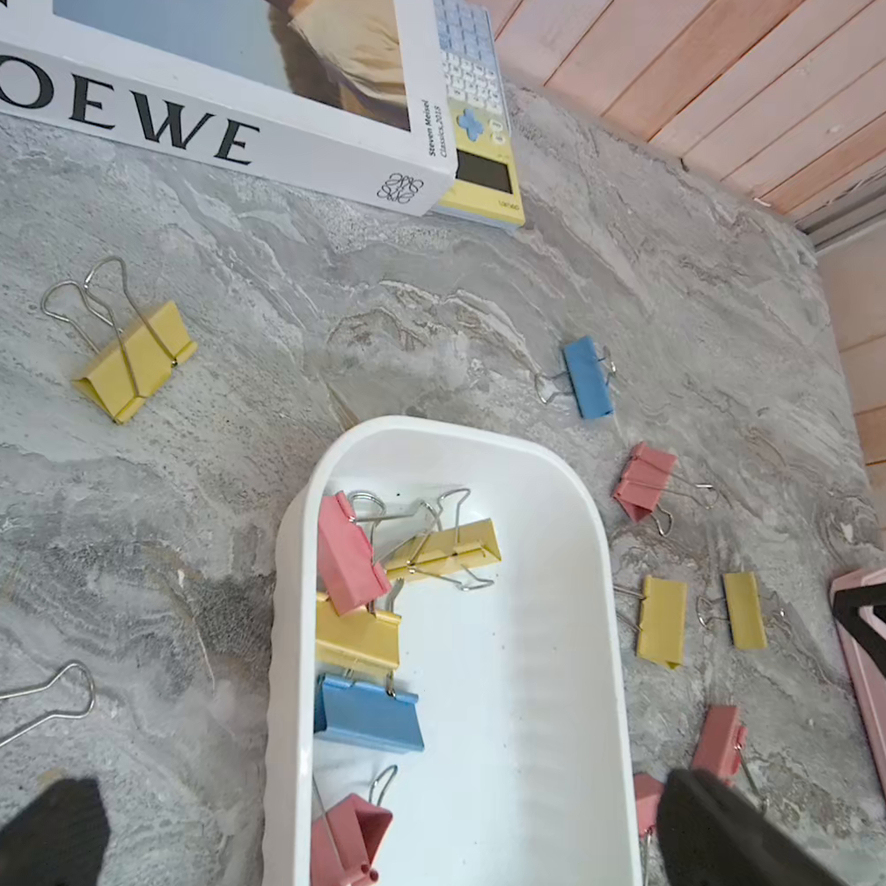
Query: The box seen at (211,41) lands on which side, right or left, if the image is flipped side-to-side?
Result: right
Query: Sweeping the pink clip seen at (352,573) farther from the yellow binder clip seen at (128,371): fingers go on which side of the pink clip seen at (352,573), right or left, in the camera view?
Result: left
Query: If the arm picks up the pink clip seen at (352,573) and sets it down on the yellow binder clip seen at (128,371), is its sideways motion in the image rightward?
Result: no
